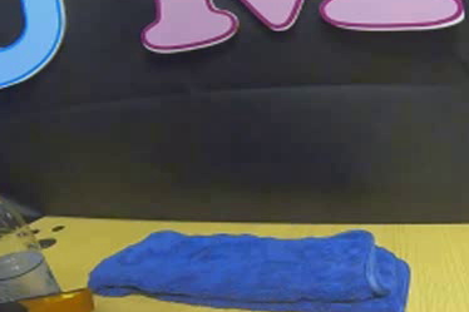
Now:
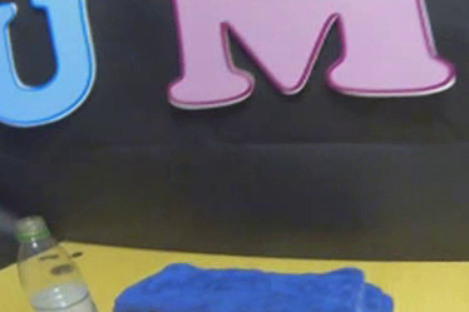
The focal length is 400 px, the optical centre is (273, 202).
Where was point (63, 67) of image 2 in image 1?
[32, 23]
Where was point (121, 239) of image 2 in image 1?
[106, 211]
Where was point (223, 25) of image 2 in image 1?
out of view
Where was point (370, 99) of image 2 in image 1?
[372, 34]
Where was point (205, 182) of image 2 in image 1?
[189, 139]
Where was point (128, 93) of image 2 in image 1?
[102, 46]
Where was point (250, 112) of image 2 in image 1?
[235, 54]
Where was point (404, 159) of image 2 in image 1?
[413, 105]
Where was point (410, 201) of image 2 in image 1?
[422, 153]
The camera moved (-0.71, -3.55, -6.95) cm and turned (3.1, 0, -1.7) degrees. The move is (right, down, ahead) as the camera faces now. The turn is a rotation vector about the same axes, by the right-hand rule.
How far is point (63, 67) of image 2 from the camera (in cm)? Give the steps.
Match in image 1: (32, 23)
Lens distortion: too large to triangulate
Estimated depth ~ 53.3 cm
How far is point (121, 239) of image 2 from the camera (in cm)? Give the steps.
Match in image 1: (106, 211)
Lens distortion: too large to triangulate
Estimated depth ~ 69.7 cm
